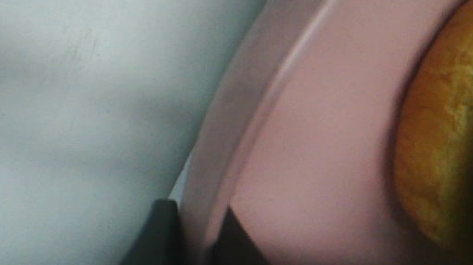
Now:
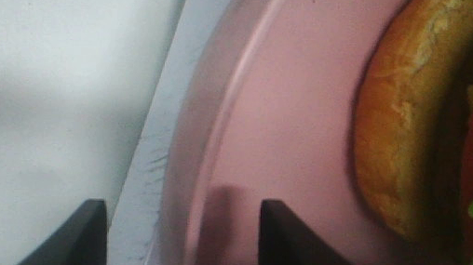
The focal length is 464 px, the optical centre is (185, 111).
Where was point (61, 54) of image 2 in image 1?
[159, 6]
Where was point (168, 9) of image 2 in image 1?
out of view
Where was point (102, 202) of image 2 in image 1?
on the gripper
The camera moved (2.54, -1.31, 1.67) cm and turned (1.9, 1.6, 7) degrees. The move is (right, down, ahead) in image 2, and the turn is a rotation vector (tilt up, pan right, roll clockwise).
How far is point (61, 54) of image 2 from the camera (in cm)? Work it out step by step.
Same point in image 1: (159, 6)
Lens distortion: small
Without the rotation = (159, 6) rotated by (-1.9, -1.6, -7) degrees = (135, 27)
Disparity in x = 135 − 61 = 74 px
Pixels from centre = 135 − 185 = -50 px
Depth = (focal length × move right − pixels from centre × move ahead) / disparity = (464 × 2.54 − (-50) × 1.67) / 74 = (1178.56 − (-83.5)) / 74 = 1262.06 / 74 = 17.1 cm
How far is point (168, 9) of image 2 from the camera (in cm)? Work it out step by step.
Same point in image 1: out of view, so can't triangulate
Depth ≈ 18.9 cm
